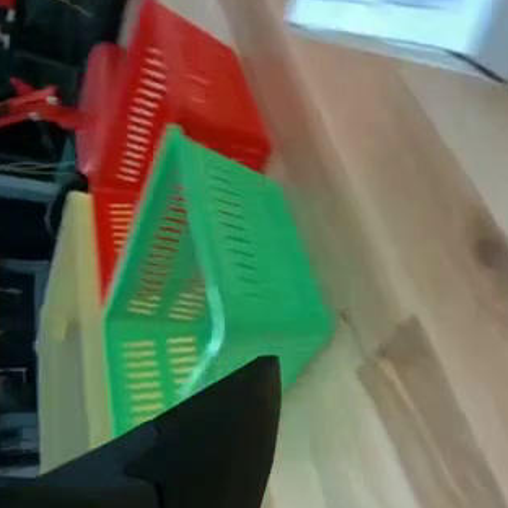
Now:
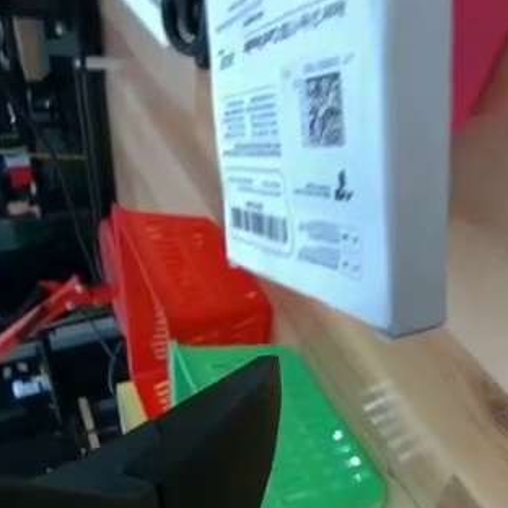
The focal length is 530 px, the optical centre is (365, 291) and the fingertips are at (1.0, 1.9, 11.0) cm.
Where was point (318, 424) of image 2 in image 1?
[289, 248]
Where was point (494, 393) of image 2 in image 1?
[487, 231]
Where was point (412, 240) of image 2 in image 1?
out of view
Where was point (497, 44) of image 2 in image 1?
out of view
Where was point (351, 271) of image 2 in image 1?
[446, 5]
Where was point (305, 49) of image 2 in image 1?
out of view
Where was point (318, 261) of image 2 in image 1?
[405, 4]
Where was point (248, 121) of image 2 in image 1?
out of view
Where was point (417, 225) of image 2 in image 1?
out of view
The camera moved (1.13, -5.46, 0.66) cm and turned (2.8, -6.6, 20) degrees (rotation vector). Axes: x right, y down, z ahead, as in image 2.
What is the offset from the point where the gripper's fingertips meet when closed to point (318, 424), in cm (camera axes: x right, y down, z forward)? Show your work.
In image 1: (289, 248)
Lens distortion: small
Corrected for the turn = (289, 248) rotated by (-2.8, 6.6, -20) degrees = (344, 292)
Shift in y = 292 - 424 = -132 px
Pixels from centre = 292 - 291 = 1 px
Depth = (focal length * move down - pixels from centre * move ahead) / shift = (530 * (-5.46) - 1 * 0.66) / (-132) = (-2893.8 - 0.66) / (-132) = -2894.46 / (-132) = 21.9 cm
Right of the camera = (x - centre x) * depth / focal length = (318 - 365) * 21.9 / 530 = -1.9 cm
Down from the camera = (y - centre y) * depth / focal length = (424 - 291) * 21.9 / 530 = 5.5 cm
From the fingertips = (right, down, depth) - fingertips = (-1.9, 5.5, 21.9) - (1.0, 1.9, 11.0) = (-2.9, 3.6, 10.9) cm
Between the fingers? no
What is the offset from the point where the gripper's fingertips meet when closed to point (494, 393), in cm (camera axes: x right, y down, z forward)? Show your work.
In image 1: (487, 231)
Lens distortion: small
Corrected for the turn = (487, 231) rotated by (-2.8, 6.6, -20) degrees = (527, 205)
Shift in y = 205 - 393 = -188 px
Pixels from centre = 205 - 291 = -86 px
Depth = (focal length * move down - pixels from centre * move ahead) / shift = (530 * (-5.46) - (-86) * 0.66) / (-188) = (-2893.8 - (-56.76)) / (-188) = -2837.04 / (-188) = 15.1 cm
Right of the camera = (x - centre x) * depth / focal length = (494 - 365) * 15.1 / 530 = 3.7 cm
Down from the camera = (y - centre y) * depth / focal length = (393 - 291) * 15.1 / 530 = 2.9 cm
From the fingertips = (right, down, depth) - fingertips = (3.7, 2.9, 15.1) - (1.0, 1.9, 11.0) = (2.7, 1.0, 4.1) cm
Between the fingers? no
